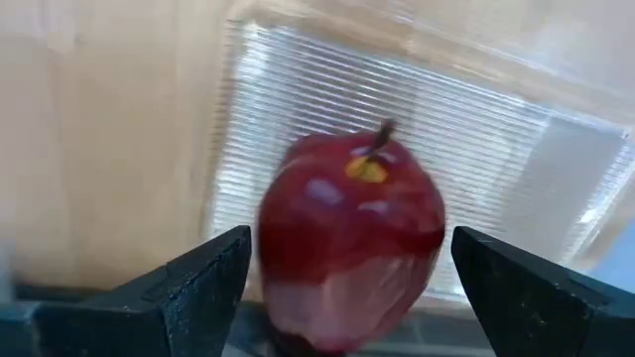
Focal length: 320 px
(1) Which way is the dark red fruit @ (349,238) from the fingertips, left or right, and how far (metres)? Use signs: + is right.
Solution: -0.001
